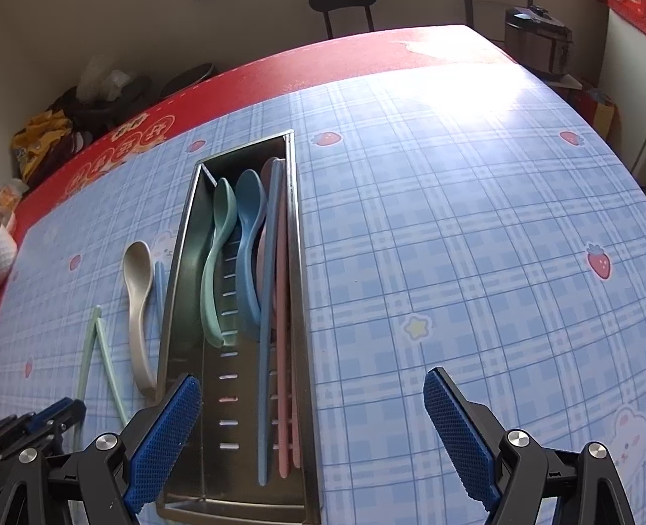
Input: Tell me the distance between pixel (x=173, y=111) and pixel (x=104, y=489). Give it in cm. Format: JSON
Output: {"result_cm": 58}
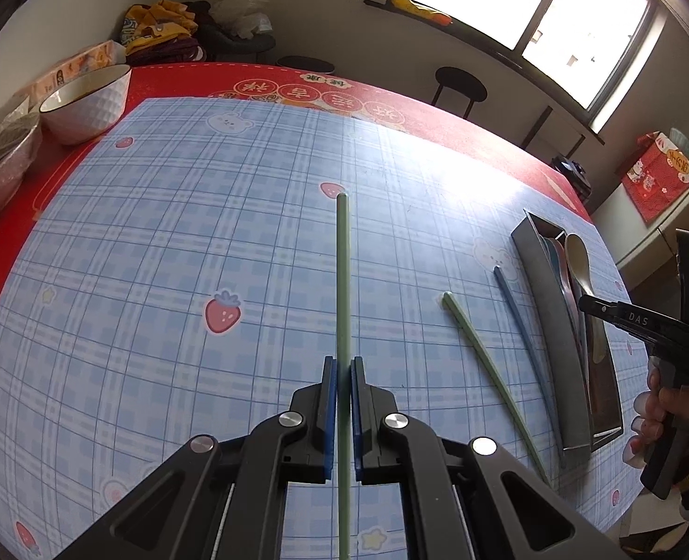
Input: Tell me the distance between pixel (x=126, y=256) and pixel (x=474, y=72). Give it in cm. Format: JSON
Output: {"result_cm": 143}
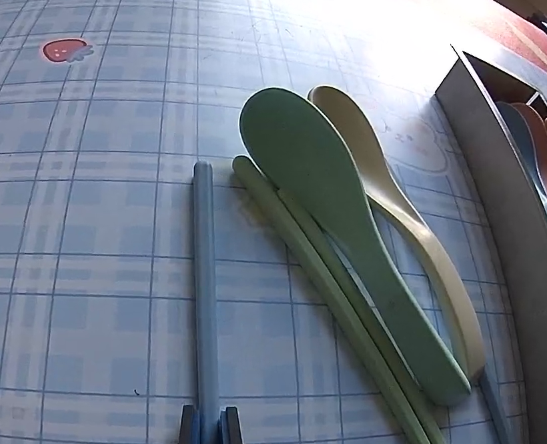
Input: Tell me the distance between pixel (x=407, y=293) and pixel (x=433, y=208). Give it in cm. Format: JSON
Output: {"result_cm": 8}
